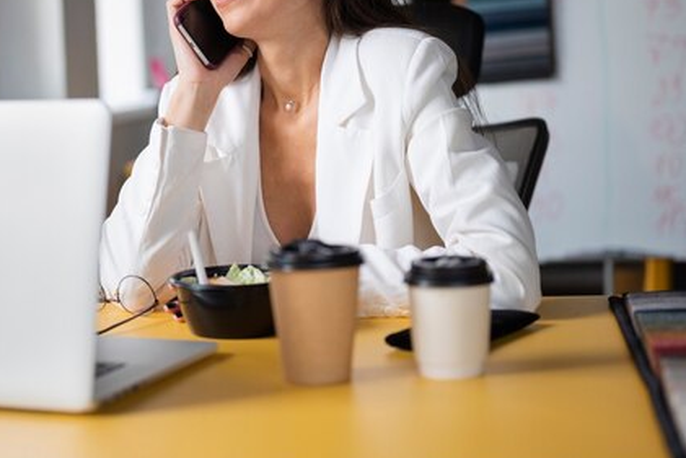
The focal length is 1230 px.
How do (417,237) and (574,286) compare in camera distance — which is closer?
(417,237)

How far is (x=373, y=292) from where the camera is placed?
4.71 ft

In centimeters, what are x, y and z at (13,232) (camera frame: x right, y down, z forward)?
(-26, 0, 98)

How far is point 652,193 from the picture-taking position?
4.18m

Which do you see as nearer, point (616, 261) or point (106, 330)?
point (106, 330)

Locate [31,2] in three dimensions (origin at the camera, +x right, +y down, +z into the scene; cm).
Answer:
(-97, -71, 379)

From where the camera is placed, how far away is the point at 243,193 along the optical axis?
1894mm

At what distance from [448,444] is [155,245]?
90 cm

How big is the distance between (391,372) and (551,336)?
0.78 ft

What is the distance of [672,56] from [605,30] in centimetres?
24

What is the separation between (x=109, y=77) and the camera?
17.4ft

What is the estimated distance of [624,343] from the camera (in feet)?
4.05

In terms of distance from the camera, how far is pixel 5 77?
3.80m

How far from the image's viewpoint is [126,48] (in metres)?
5.32

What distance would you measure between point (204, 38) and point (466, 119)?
45 centimetres

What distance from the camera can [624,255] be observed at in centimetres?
419

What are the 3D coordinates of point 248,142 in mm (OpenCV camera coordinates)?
(-150, -137, 1938)

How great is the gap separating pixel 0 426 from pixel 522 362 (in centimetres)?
47

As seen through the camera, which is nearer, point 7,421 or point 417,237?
point 7,421

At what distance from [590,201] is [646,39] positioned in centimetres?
58

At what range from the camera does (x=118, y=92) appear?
5.31 m

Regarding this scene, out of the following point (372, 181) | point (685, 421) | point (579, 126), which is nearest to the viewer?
point (685, 421)

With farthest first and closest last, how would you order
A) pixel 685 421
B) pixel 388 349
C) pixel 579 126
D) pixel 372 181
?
pixel 579 126 → pixel 372 181 → pixel 388 349 → pixel 685 421
